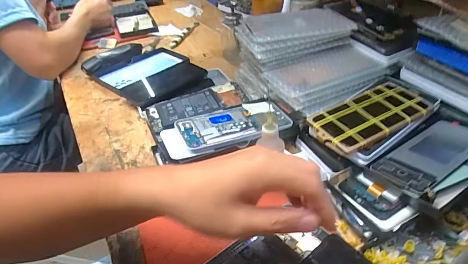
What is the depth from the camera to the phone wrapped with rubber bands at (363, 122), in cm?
43.8
